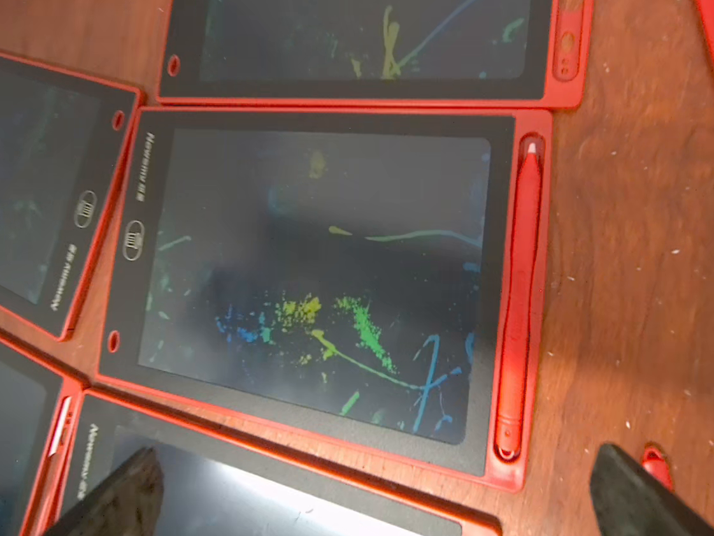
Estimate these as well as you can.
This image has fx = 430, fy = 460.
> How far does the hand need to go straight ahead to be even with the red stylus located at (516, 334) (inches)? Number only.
2.9
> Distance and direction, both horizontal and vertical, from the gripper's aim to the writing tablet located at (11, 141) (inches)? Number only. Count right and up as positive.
-9.3, 0.6
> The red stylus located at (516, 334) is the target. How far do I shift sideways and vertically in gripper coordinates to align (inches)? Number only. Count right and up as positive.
2.0, -0.9
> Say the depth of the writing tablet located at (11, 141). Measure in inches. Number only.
10.6
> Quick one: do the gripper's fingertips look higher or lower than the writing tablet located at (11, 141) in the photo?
lower
